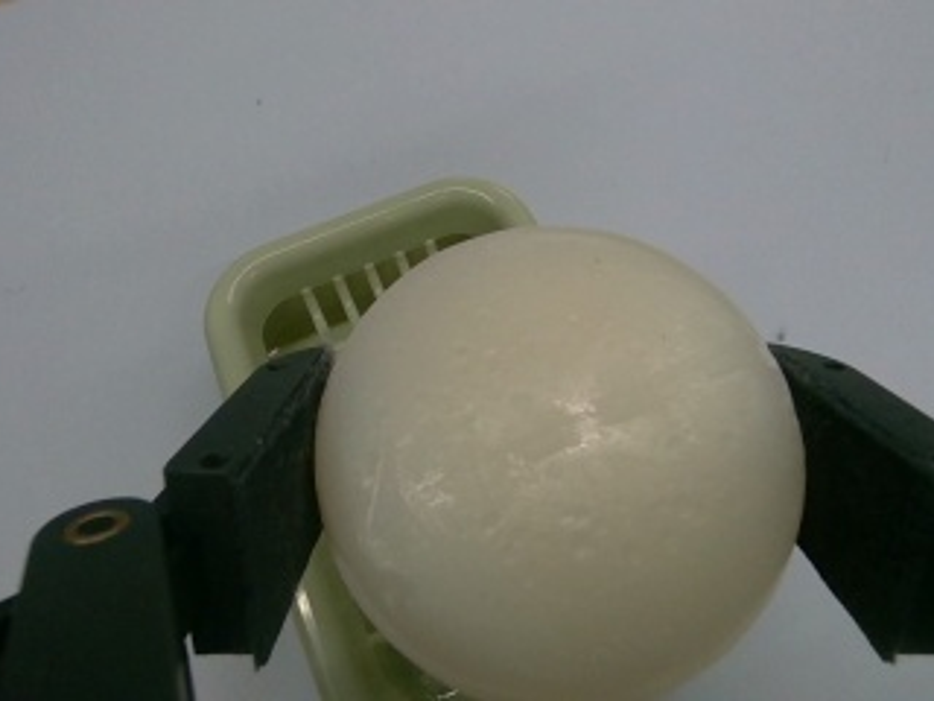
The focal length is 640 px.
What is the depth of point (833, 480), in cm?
8.1
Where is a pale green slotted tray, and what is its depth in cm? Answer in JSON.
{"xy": [296, 290], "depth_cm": 16.3}
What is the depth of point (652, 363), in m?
0.075
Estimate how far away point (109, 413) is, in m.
0.174
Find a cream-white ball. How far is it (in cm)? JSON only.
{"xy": [561, 471], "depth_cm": 7.0}
